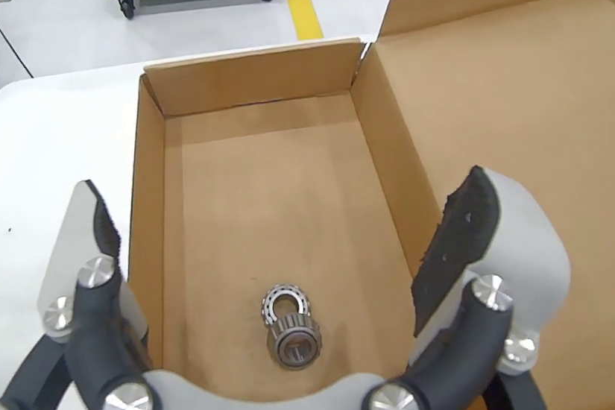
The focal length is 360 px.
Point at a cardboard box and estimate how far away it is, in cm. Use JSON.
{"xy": [310, 165], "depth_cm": 33.3}
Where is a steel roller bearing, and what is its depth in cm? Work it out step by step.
Position in the image: (294, 338)
Opposite edges: (276, 286), (303, 367)
Size in the image = sqrt((303 - 276)^2 + (367 - 286)^2) = 85 px
True size ≈ 5.7 cm
Distance from the camera = focal length * true size / size in the image = 360 * 5.7 / 85 = 24.1 cm
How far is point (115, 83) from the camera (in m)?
0.41
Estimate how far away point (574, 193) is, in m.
0.22
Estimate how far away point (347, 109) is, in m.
0.36
